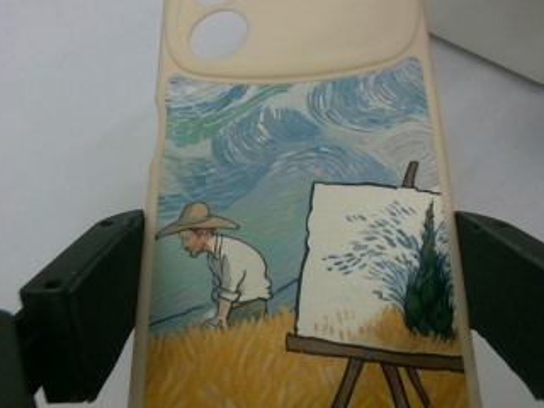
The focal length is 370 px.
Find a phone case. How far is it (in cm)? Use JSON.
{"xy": [303, 310], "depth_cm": 7.7}
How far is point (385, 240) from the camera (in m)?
0.080
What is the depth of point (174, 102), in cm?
9.2
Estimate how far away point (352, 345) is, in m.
0.074
